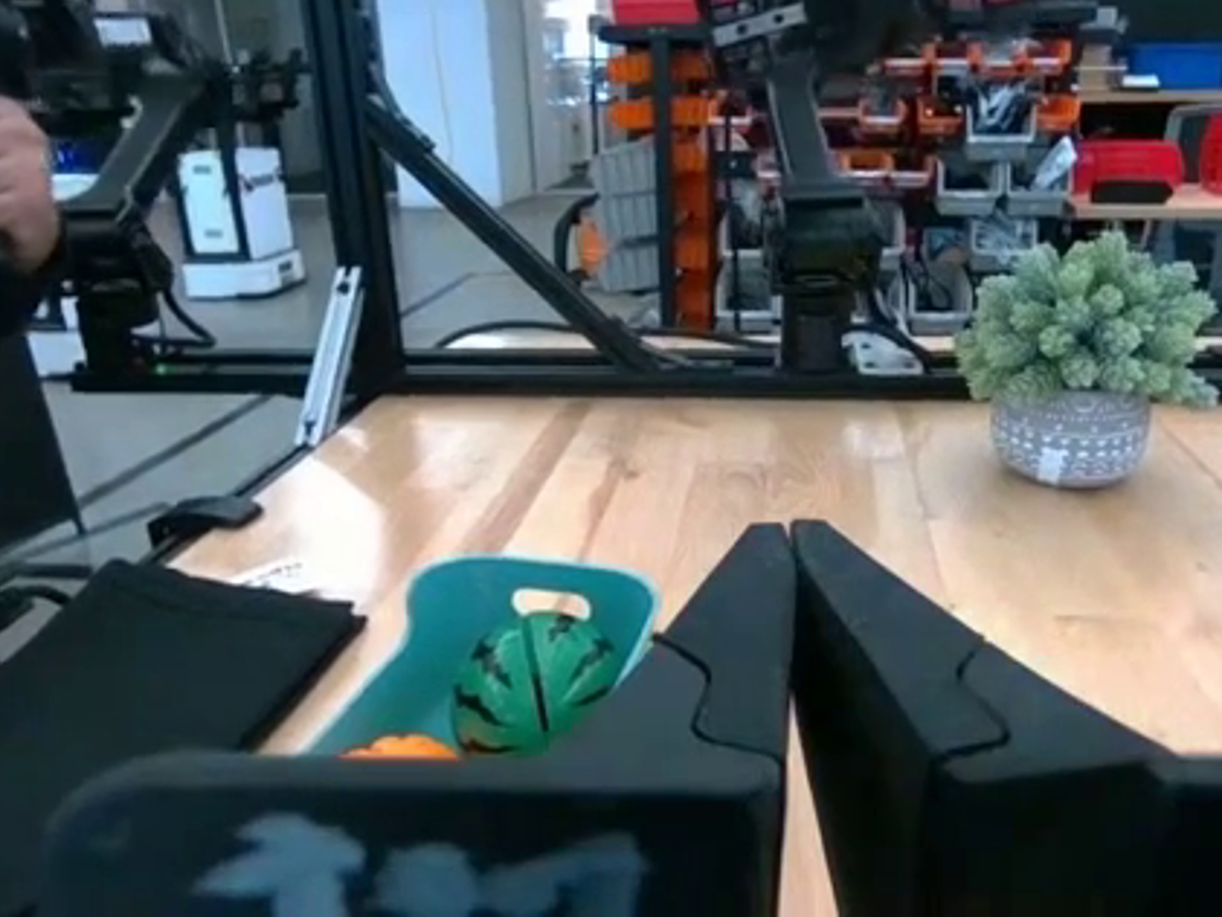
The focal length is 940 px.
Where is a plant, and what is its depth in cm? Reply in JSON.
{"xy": [1089, 317], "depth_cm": 51.4}
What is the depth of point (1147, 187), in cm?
209.7
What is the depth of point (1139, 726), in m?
0.361
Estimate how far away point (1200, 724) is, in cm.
36.2
